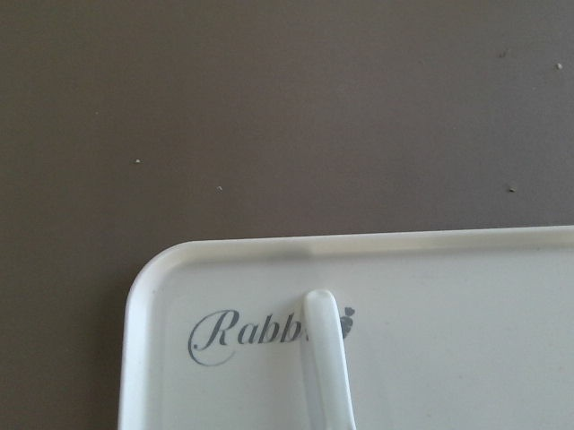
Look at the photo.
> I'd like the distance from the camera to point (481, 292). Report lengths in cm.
22.4 centimeters.
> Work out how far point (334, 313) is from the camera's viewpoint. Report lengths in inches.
It's about 8.6 inches away.
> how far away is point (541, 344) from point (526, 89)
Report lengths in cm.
It comes to 15.7 centimeters.
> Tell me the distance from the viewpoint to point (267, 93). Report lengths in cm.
About 26.0 centimeters from the camera.
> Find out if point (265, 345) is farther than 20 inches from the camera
No.
